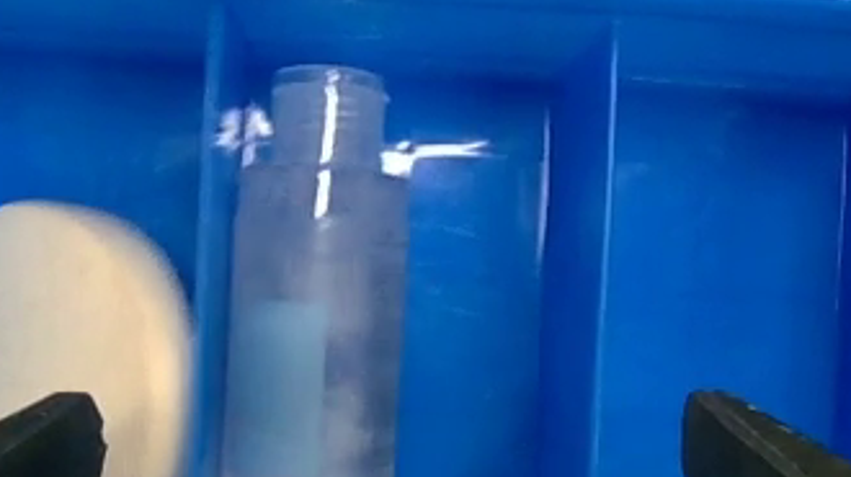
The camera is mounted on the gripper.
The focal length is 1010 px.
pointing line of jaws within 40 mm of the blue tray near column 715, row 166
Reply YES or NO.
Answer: NO
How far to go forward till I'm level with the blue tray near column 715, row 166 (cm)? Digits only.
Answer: 11.5
